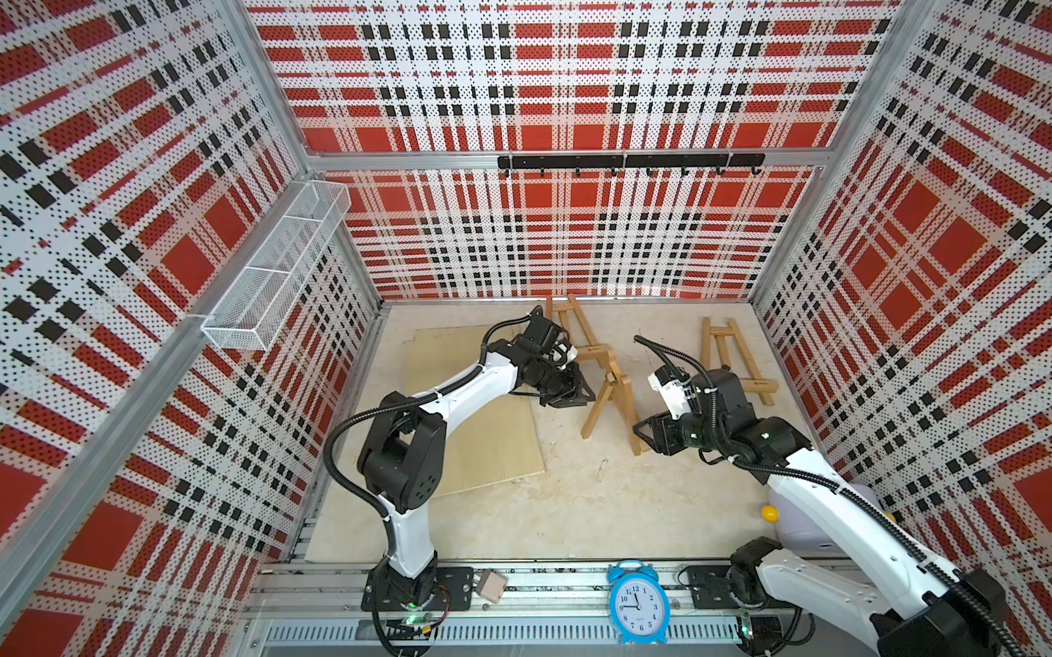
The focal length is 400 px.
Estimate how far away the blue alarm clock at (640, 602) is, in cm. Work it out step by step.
Endpoints: (611, 605), (668, 599)
Actual span: about 10.1 cm
Span in the image = sqrt((668 - 611)^2 + (605 - 599)^2) = 57 px
Depth = focal length * actual span / span in the image = 400 * 10.1 / 57 = 70.9 cm
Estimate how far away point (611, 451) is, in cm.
92.8
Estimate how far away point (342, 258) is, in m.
1.093
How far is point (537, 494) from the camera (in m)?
0.865
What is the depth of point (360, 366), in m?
1.128
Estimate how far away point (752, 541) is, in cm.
69.5
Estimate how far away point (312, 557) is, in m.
0.797
